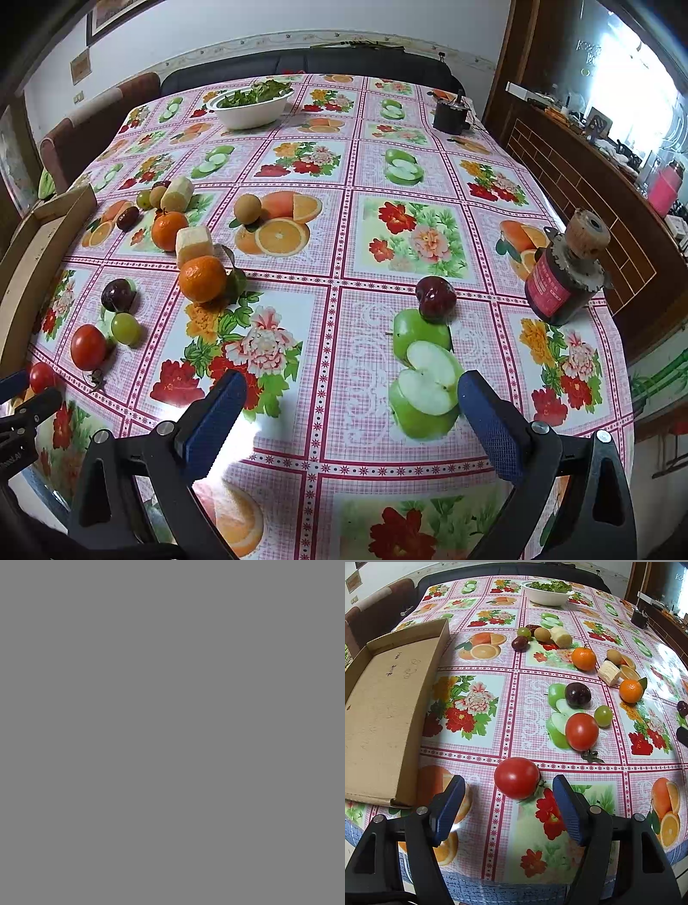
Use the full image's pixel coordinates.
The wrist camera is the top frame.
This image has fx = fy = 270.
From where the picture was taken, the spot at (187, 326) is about 15.7 centimeters away.
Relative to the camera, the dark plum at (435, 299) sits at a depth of 16.2 centimeters.
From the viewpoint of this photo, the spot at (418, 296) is 17.3 centimeters away.
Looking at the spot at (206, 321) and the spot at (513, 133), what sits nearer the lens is the spot at (206, 321).
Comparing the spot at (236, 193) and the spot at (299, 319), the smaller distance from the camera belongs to the spot at (299, 319).
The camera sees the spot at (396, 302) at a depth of 18.2 centimeters.
